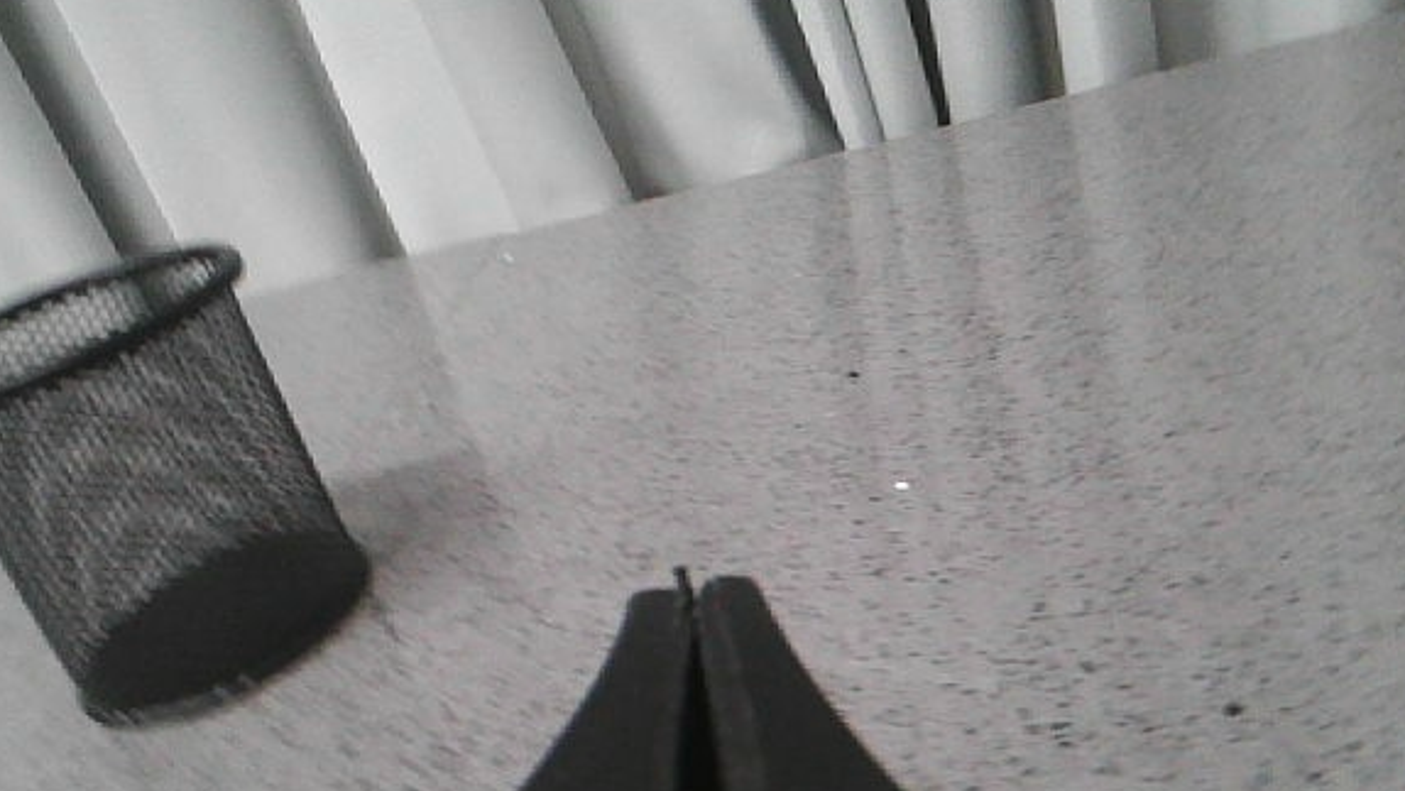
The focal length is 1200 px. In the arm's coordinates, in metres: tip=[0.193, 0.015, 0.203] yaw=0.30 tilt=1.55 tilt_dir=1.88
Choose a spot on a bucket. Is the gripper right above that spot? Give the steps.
Bucket: at (143, 476)
Where the gripper would land: below the picture
Offset right in the picture ≈ -0.144 m
Offset up in the picture ≈ 0.161 m
Picture right, in the arm's axes = (cos(yaw), sin(yaw)) = (cos(0.30), sin(0.30)) = (0.955, 0.296)
Picture up, in the arm's axes = (-sin(yaw), cos(yaw)) = (-0.296, 0.955)
Move = offset right × picture right + offset up × picture up = -0.144 × (0.955, 0.296) + 0.161 × (-0.296, 0.955) = (-0.185, 0.111) m
New position = tip + move = (0.193, 0.015) + (-0.185, 0.111) = (0.008, 0.126) m
Length of the move = √((-0.185)² + 0.111²) = 0.216 m
Lined up (within 0.02 m)? 0.216 ≥ 0.02, so no
